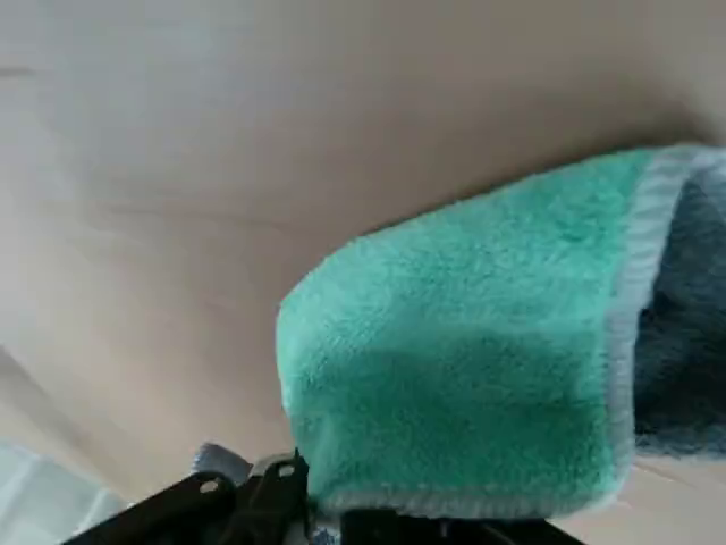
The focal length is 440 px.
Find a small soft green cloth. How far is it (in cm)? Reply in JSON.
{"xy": [455, 349], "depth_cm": 10.1}
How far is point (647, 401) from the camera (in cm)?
10.9
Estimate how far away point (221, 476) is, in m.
0.107
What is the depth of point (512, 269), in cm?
9.4
